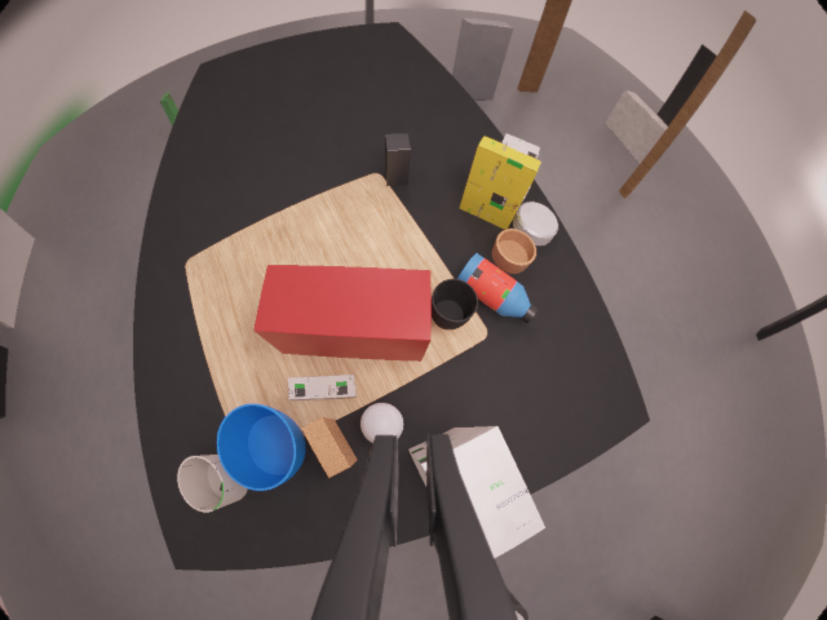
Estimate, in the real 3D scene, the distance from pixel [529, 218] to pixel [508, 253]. about 0.080 metres
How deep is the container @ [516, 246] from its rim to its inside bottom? about 0.027 metres
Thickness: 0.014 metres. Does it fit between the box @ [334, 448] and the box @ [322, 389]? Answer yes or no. yes
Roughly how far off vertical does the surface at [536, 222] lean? about 90°
